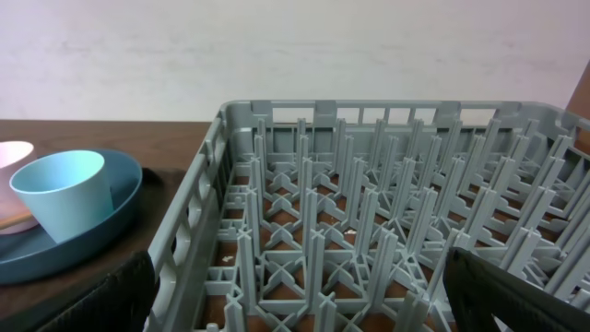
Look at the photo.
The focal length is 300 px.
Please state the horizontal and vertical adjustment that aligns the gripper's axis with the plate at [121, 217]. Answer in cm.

left: 17.7, down: 10.4

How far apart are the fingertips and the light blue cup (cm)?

26.1

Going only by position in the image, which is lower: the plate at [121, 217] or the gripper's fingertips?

the gripper's fingertips

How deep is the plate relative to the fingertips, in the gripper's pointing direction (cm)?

18.2

